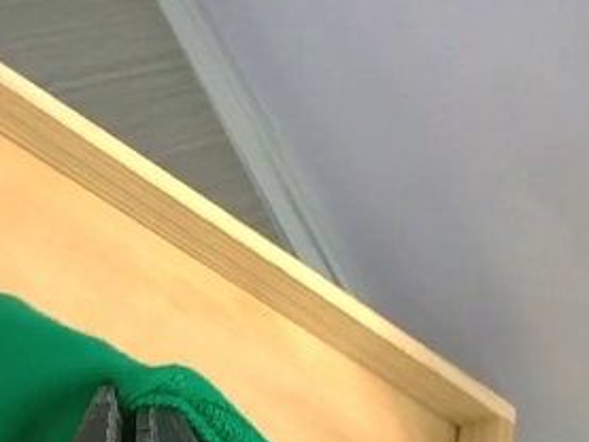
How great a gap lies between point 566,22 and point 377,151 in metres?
0.185

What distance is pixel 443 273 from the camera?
731 mm

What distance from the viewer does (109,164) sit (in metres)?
0.573

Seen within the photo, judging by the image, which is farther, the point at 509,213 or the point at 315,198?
the point at 315,198

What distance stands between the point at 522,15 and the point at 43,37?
35.1cm

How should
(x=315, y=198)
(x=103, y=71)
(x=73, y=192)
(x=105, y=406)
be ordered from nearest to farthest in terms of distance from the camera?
(x=105, y=406) → (x=73, y=192) → (x=103, y=71) → (x=315, y=198)

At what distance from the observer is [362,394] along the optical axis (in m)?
0.673

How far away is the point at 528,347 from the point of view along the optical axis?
69.7 centimetres

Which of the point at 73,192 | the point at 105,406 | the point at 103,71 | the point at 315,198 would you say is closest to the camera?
the point at 105,406

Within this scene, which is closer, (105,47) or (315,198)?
(105,47)

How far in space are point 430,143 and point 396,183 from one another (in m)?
0.049

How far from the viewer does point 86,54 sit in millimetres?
660

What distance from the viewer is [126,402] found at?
0.438 ft

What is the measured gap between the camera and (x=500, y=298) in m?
0.703

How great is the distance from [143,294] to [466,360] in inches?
11.88

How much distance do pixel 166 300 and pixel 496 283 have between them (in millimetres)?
271

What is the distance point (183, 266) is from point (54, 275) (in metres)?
0.106

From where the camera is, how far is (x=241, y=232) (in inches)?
23.86

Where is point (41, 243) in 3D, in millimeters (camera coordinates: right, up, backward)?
(-172, -15, -555)

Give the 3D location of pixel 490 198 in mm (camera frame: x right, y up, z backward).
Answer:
(149, 16, -687)

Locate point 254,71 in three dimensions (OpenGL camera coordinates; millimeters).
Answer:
(-40, 140, -810)

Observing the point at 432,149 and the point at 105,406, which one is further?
the point at 432,149

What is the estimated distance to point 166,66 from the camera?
27.88 inches
